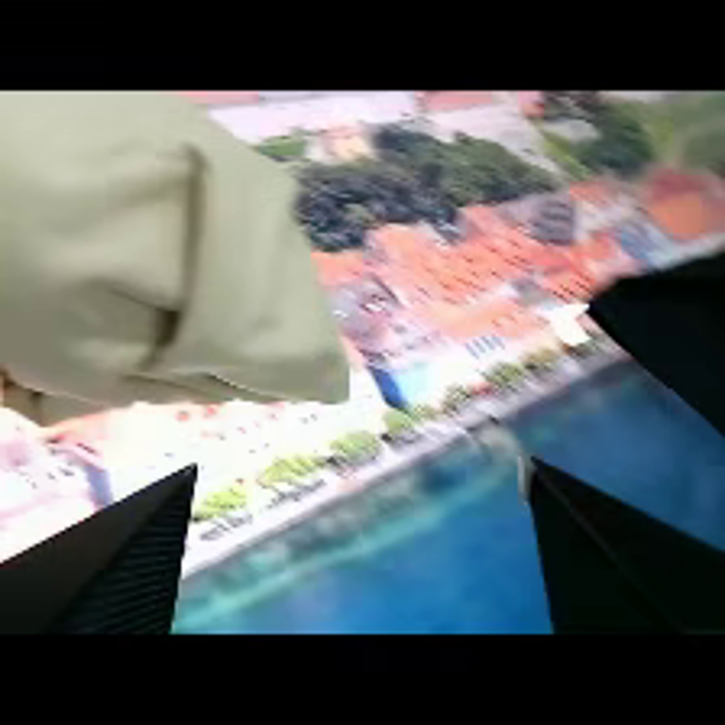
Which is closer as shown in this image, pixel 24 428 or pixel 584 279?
pixel 24 428

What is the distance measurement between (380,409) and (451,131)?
30.2cm

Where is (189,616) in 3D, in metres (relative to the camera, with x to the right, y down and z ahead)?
(-0.088, 0.143, 0.461)

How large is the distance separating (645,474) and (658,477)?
0.038 feet

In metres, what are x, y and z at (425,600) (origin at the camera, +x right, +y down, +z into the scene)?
(0.057, 0.148, 0.508)

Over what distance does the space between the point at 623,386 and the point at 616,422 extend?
3.6 centimetres

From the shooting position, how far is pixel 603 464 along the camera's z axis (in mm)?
599

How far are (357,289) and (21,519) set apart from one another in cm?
29.5

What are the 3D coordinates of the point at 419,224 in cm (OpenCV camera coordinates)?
(6.8, -12.6, 65.6)

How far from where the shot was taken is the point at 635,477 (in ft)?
1.98

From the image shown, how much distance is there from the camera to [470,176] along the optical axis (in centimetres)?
69.9

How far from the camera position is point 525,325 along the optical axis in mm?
642

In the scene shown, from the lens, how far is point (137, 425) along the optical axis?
503 mm

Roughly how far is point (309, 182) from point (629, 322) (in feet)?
0.97

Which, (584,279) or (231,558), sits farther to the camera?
(584,279)

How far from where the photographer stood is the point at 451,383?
593 mm

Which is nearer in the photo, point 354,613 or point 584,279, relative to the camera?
point 354,613

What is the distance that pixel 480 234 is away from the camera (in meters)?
0.67

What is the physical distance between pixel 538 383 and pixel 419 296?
0.12 m

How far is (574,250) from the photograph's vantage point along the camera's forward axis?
0.70m

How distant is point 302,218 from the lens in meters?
0.62
